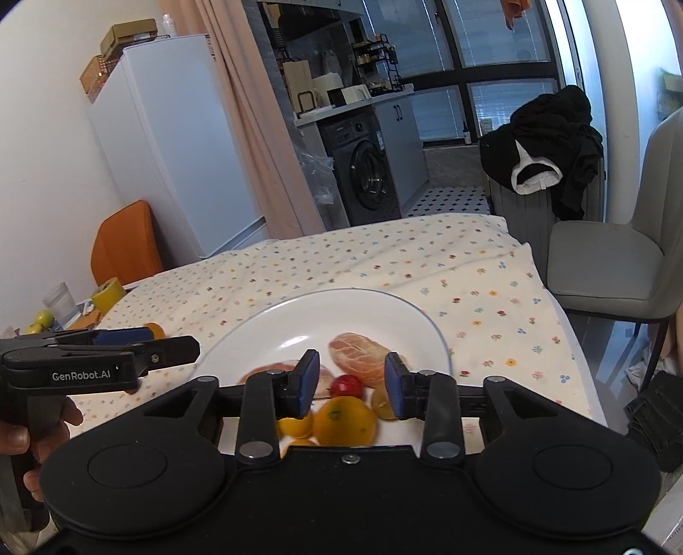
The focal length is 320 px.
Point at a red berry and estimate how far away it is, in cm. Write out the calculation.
Pixel: (347, 386)
Edges: (331, 385), (363, 387)
Size in the image = sqrt((363 - 331)**2 + (387 - 385)**2) = 32 px
Physical size ~ 2.2 cm
Depth = focal length * physical size / size in the image = 320 * 2.2 / 32 = 22.0 cm
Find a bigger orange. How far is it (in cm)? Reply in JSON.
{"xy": [342, 422], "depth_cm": 17.4}
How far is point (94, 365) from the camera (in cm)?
11.8
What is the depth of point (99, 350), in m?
0.13
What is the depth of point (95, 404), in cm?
29.1
